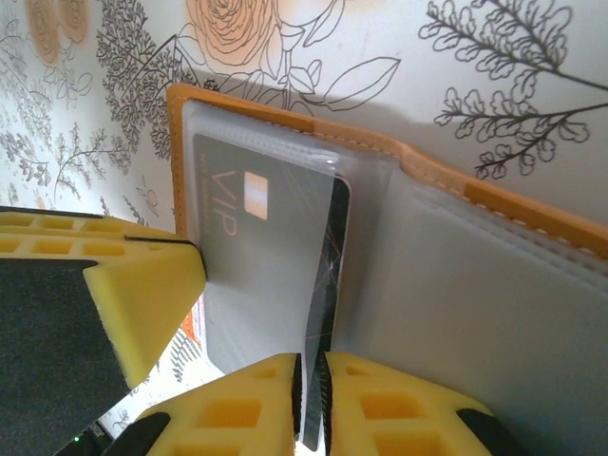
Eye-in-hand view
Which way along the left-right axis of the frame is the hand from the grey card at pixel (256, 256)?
right
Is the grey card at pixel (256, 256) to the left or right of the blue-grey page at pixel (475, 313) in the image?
left
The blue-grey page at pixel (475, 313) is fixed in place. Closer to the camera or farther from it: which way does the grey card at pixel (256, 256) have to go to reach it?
closer
